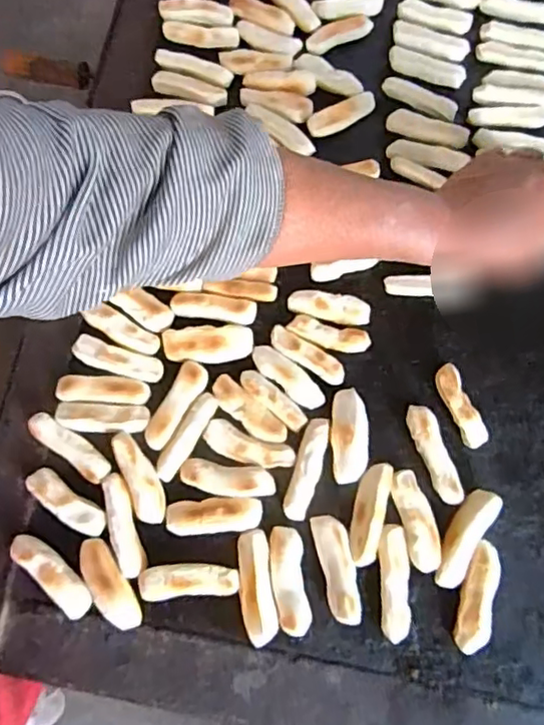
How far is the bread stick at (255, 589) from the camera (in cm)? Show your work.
Edges: (248, 532), (263, 648)
Real size ≈ 8.2 cm
Size in pixels = sqrt((263 - 248)^2 + (648 - 532)^2) = 117 px
Focal length ≈ 600 px
Depth = focal length * real size / size in pixels = 600 * 8.2 / 117 = 42.1 cm
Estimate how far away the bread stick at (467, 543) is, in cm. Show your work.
Edges: (490, 491), (438, 586)
Real size ≈ 7.6 cm
Size in pixels = sqrt((490 - 438)^2 + (586 - 491)^2) = 108 px
Depth = focal length * real size / size in pixels = 600 * 7.6 / 108 = 42.2 cm
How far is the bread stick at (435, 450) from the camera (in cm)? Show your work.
Edges: (414, 405), (455, 507)
Real size ≈ 8.1 cm
Size in pixels = sqrt((455 - 414)^2 + (507 - 405)^2) = 110 px
Depth = focal length * real size / size in pixels = 600 * 8.1 / 110 = 44.2 cm
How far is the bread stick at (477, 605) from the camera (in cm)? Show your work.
Edges: (488, 541), (467, 656)
Real size ≈ 8.1 cm
Size in pixels = sqrt((488 - 467)^2 + (656 - 541)^2) = 117 px
Depth = focal length * real size / size in pixels = 600 * 8.1 / 117 = 41.5 cm
